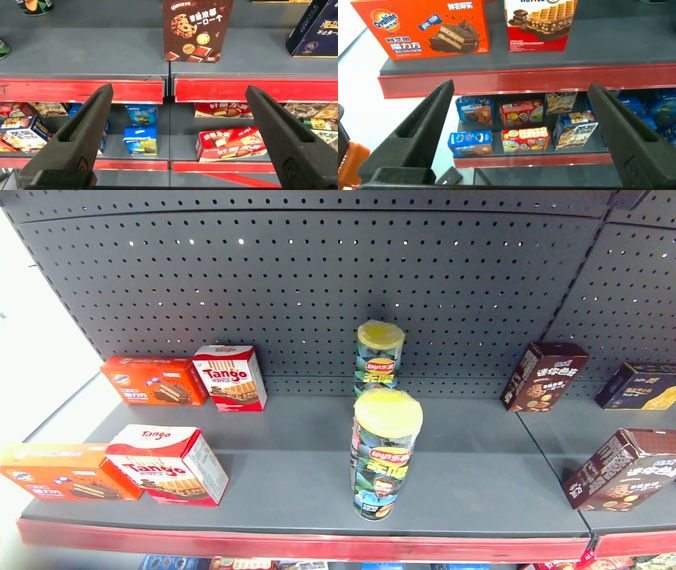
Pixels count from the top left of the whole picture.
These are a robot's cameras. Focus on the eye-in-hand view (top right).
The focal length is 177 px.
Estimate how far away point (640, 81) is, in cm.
28.4
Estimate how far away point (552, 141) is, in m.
0.594
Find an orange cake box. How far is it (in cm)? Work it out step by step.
Position in the image: (424, 26)
Opposite edges: (369, 30), (487, 30)
Apparent size = 487 - 369 = 118 px
Physical size ≈ 17.4 cm
Distance = focal length · physical size / apparent size = 177 · 17.4 / 118 = 26.1 cm
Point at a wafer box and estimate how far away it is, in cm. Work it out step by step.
Position in the image: (541, 24)
Opposite edges: (507, 26), (570, 26)
Apparent size = 570 - 507 = 63 px
Physical size ≈ 9.3 cm
Distance = focal length · physical size / apparent size = 177 · 9.3 / 63 = 26.1 cm
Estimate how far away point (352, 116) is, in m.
1.293
